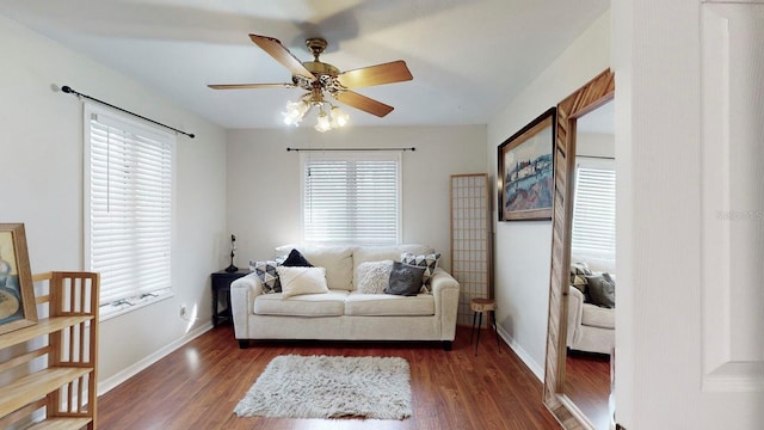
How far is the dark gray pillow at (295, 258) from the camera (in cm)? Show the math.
Edge pixels: (281, 264), (313, 265)
True size ≈ 34.9 cm
Apparent size = √((313 - 281)² + (265 - 264)²) = 32 px
Focal length ≈ 350 px
Depth = focal length × true size / apparent size = 350 × 34.9 / 32 = 381.7 cm
